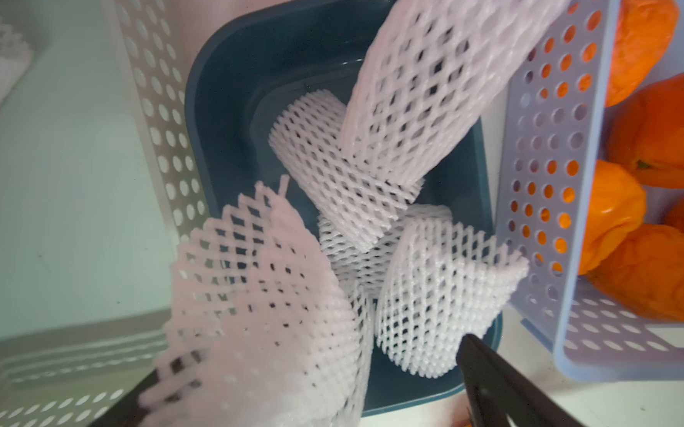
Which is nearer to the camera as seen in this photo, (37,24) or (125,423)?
(125,423)

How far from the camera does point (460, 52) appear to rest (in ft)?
0.334

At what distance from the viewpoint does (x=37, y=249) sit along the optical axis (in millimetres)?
210

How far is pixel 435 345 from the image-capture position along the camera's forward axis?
0.164 meters

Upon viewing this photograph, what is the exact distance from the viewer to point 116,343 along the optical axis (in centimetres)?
23.0

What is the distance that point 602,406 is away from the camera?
0.274 meters

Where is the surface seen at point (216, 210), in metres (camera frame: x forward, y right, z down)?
(0.150, -0.075, -0.002)

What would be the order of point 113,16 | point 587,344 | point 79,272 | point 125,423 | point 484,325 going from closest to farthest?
point 125,423, point 113,16, point 484,325, point 587,344, point 79,272

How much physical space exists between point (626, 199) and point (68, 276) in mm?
427

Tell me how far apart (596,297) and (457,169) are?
17.6 centimetres

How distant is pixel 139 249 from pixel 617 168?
35.8 cm

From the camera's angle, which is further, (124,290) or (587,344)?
(124,290)

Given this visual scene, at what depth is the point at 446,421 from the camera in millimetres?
268

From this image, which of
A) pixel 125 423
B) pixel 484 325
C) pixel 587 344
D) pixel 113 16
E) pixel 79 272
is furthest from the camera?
pixel 79 272

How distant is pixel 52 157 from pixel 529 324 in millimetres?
386

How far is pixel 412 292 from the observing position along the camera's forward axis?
0.155 m

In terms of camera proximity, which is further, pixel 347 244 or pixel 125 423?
pixel 347 244

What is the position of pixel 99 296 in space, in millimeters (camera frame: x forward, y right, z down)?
(221, -214, 68)

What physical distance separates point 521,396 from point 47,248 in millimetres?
329

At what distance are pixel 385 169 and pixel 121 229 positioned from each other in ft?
0.734

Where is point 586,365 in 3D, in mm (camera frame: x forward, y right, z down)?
(164, 147, 86)

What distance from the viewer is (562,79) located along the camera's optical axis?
161 millimetres

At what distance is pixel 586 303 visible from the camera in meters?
0.222
